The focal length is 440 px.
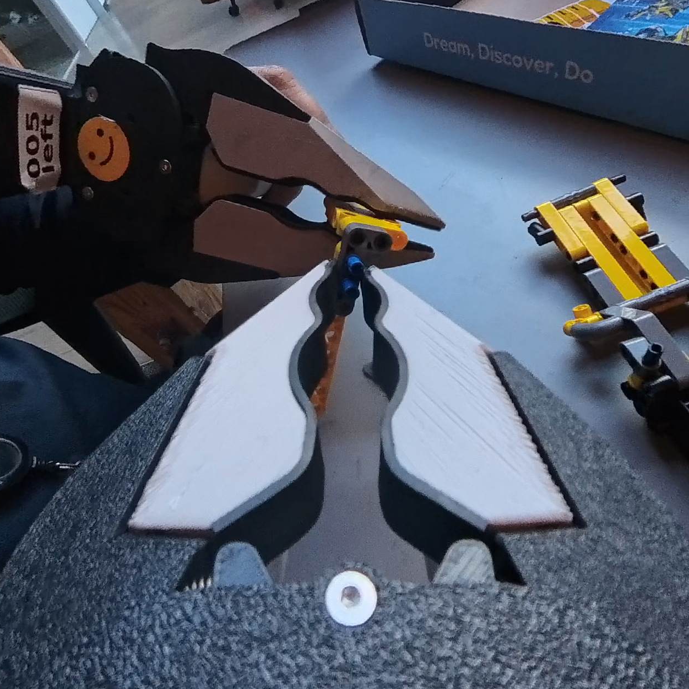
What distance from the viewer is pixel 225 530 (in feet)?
0.214

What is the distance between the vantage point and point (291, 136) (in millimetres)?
165

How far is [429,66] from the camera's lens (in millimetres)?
364

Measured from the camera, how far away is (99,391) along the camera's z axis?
0.314 metres

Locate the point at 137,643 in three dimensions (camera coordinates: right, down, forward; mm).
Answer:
(-22, 32, 51)

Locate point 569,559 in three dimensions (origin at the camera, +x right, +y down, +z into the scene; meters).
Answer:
(0.030, 0.028, 0.061)

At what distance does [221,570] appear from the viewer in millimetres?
60

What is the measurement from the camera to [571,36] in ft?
0.830

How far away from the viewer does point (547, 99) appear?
301 millimetres

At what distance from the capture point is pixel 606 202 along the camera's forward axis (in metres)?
0.223

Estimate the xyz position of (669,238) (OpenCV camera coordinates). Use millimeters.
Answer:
(170, -57, 223)

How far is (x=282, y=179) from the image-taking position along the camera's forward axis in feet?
0.565
